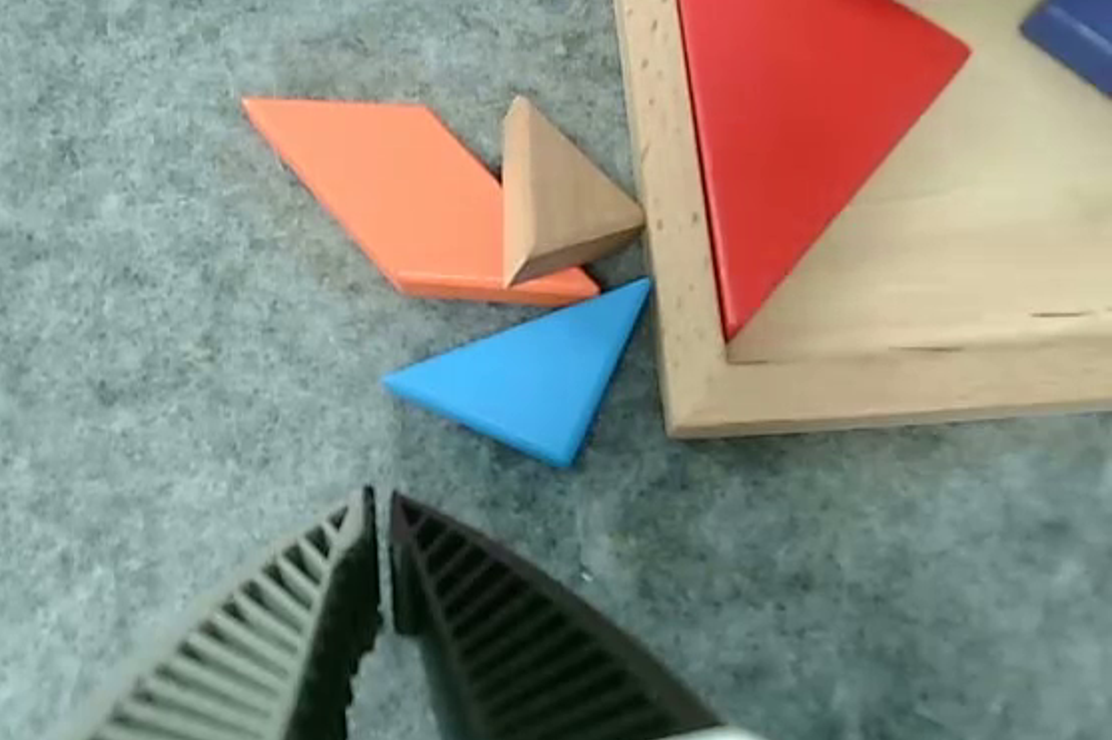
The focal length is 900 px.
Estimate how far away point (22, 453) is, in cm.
16.2
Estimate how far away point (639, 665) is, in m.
0.090
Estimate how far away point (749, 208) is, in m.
0.148
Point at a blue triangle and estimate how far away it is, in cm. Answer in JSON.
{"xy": [524, 385], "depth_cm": 14.7}
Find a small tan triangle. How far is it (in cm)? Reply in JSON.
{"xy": [567, 216], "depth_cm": 14.8}
